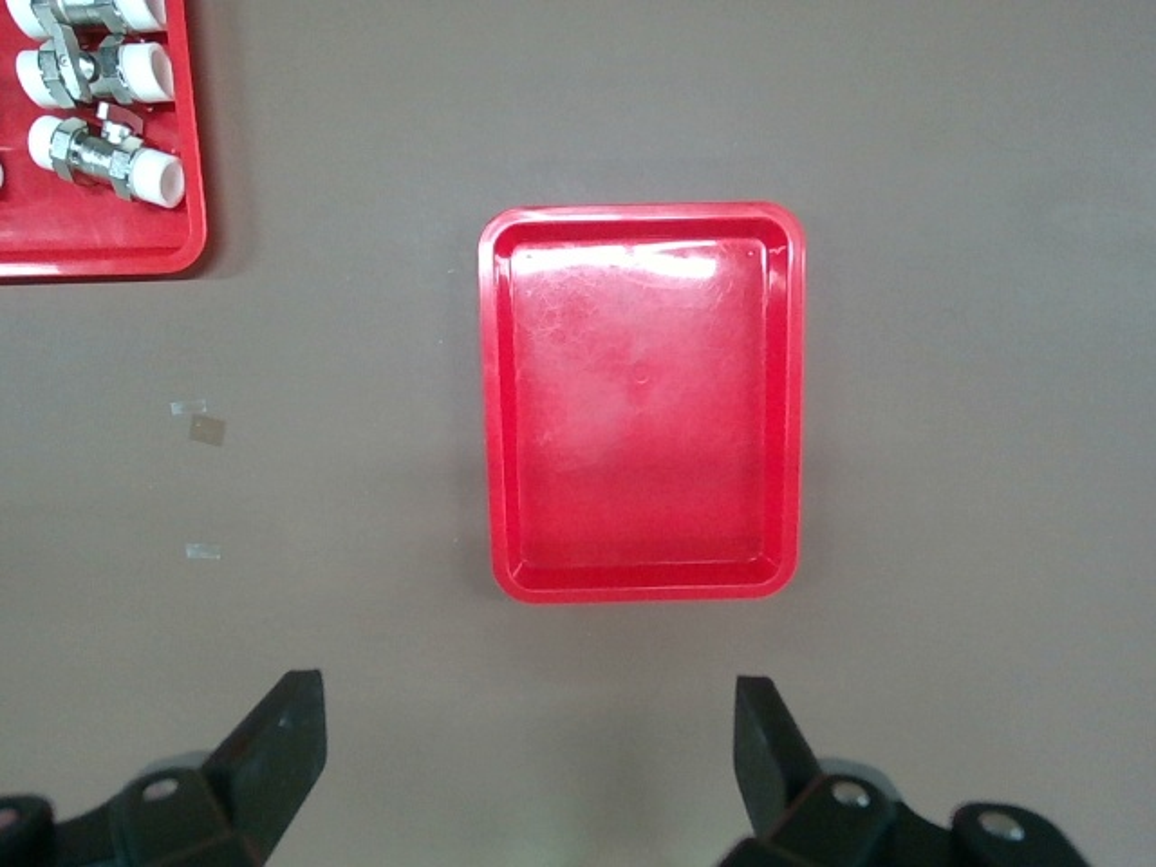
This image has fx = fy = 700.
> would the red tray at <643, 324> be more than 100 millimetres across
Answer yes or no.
Yes
